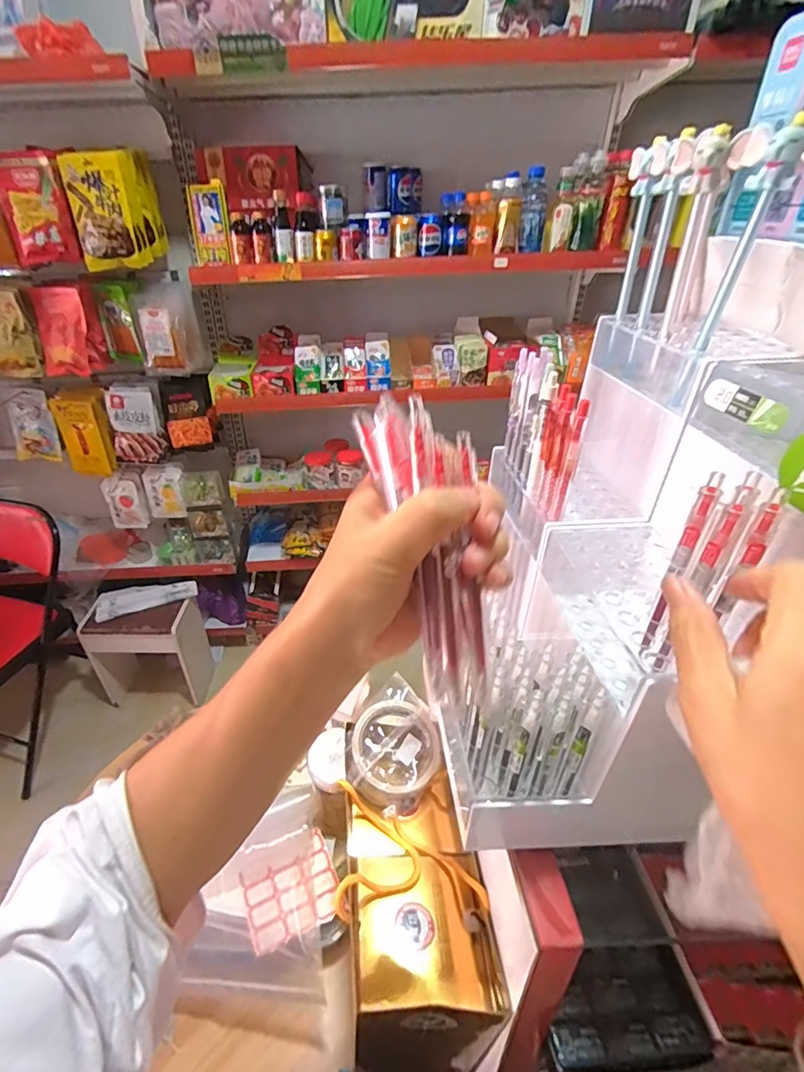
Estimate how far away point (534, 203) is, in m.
1.217
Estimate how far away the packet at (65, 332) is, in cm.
137.4
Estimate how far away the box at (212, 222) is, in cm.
127.0
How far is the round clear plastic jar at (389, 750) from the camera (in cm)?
54.3
